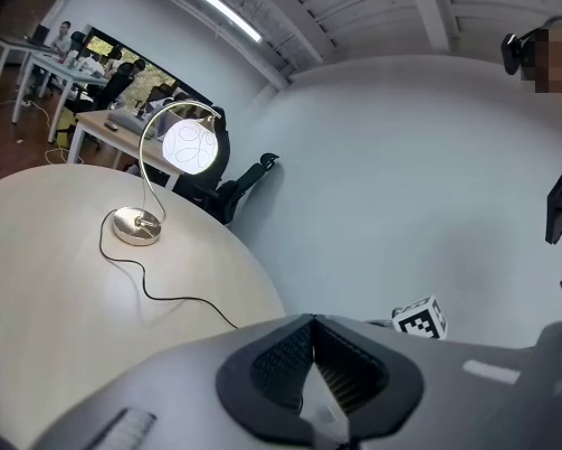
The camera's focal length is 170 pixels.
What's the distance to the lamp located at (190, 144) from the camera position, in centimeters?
33.8 cm
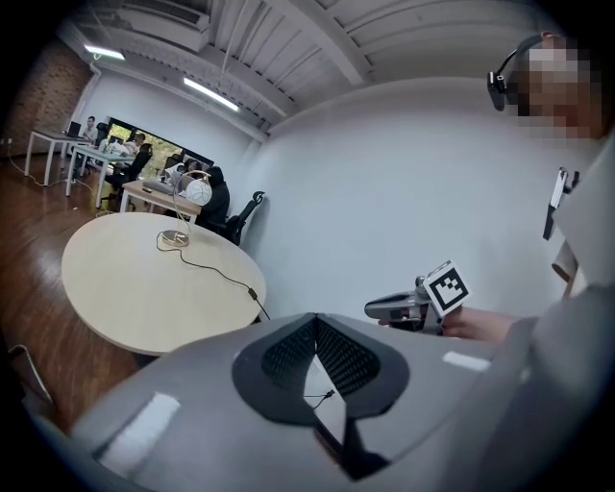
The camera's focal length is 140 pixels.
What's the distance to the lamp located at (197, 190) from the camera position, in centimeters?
53.1 cm
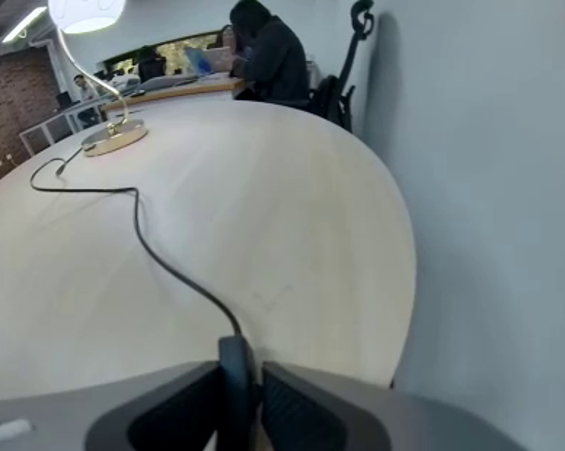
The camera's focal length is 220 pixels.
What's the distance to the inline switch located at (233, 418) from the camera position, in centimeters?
7.3 cm
